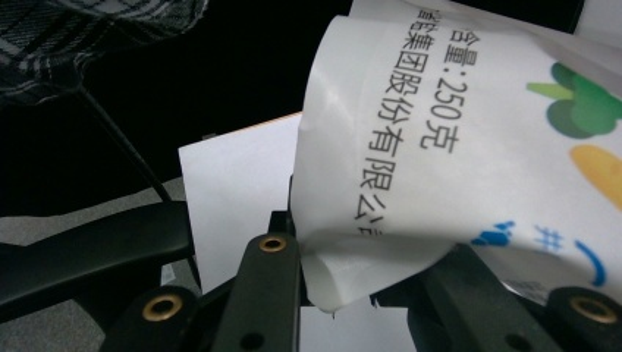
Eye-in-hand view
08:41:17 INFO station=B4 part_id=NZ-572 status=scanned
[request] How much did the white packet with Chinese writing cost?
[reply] Can't tell from the photo
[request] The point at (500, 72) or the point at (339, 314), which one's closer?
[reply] the point at (500, 72)
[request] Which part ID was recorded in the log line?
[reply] The log line recorded part ID NZ-572.
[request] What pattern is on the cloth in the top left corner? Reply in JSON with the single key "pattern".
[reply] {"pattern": "plaid"}
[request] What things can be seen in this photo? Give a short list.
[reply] printed white packet, white sheet, fabric, black gripper parts
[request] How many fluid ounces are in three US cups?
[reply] Three US cups hold 24 US fluid ounces.
